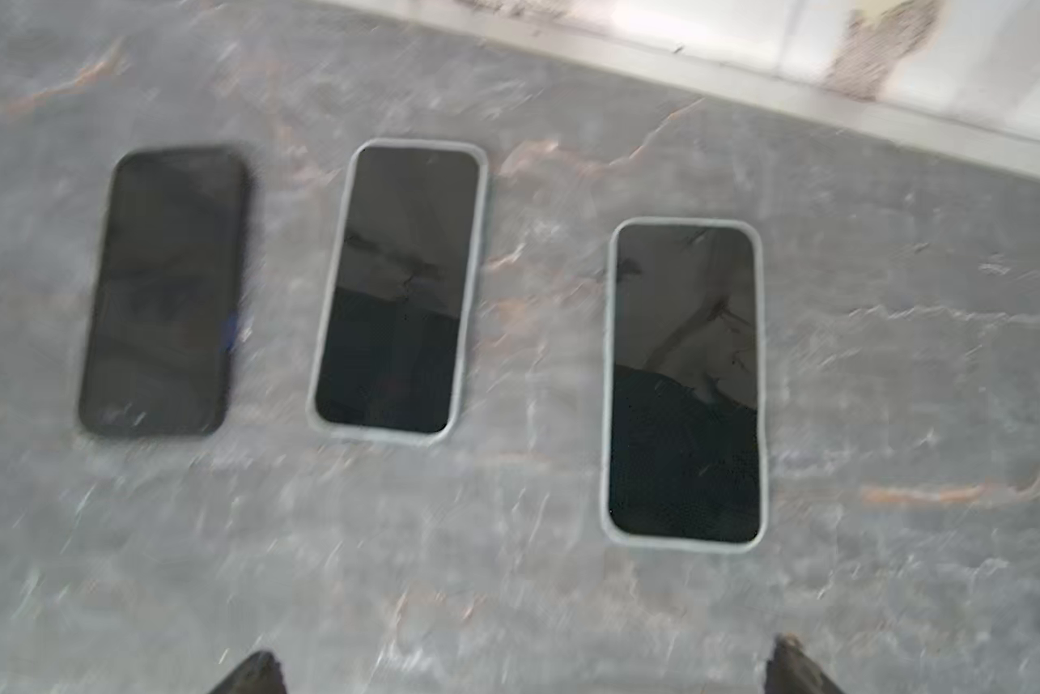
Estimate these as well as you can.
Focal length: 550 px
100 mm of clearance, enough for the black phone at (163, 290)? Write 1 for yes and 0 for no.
1
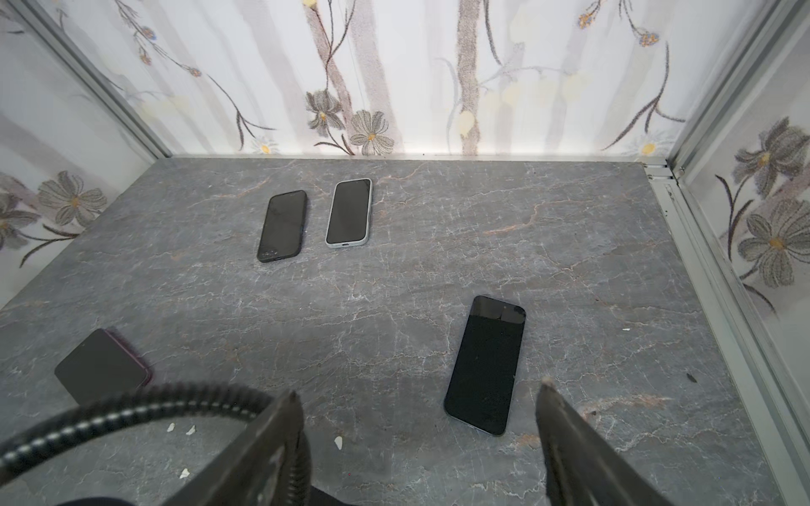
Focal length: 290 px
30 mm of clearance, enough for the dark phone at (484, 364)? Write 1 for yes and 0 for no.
0
